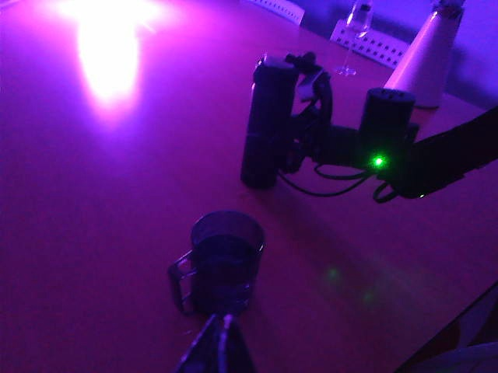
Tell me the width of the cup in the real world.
8.0 centimeters

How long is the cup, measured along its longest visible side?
11.9 centimeters

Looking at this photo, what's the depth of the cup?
40.2 centimeters

